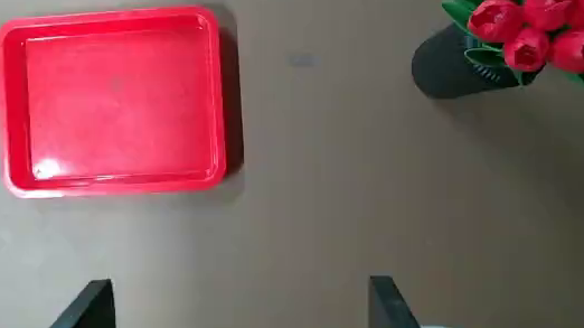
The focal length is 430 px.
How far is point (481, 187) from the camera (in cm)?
63.4
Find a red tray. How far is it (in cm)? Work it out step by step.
Position in the image: (112, 99)
Endpoints: (112, 11), (121, 192)
Apparent size = √((121 − 112)² + (192 − 11)²) = 181 px
Physical size ≈ 26.2 cm
Distance = focal length × physical size ÷ apparent size = 430 × 26.2 ÷ 181 = 62.2 cm
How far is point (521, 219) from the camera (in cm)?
63.1
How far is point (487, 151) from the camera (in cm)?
63.3
